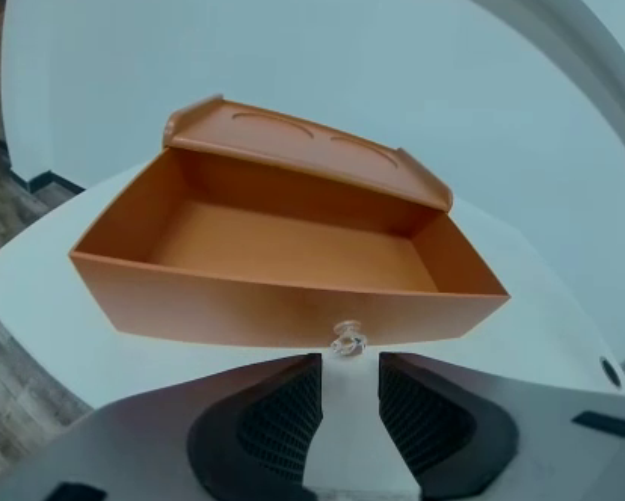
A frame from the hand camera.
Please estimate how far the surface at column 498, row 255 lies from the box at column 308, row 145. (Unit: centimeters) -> 42.1 cm
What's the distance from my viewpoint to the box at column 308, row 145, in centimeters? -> 20.0 cm
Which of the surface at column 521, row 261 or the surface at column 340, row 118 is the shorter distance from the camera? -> the surface at column 521, row 261
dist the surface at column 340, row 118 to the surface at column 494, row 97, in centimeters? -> 52.5 cm
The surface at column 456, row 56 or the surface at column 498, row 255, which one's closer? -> the surface at column 498, row 255
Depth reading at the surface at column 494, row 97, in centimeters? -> 50.3 cm
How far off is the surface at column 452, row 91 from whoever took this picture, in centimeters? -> 54.0 cm
